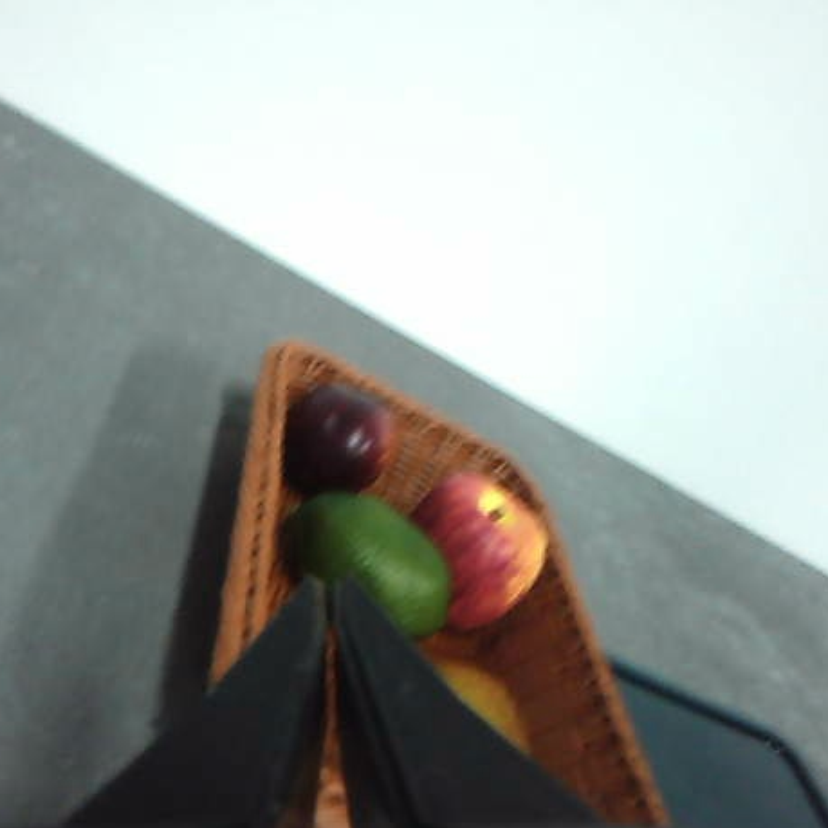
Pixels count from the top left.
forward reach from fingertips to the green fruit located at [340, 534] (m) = 0.218
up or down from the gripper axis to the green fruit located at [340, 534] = down
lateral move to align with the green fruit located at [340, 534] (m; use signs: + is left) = -0.003
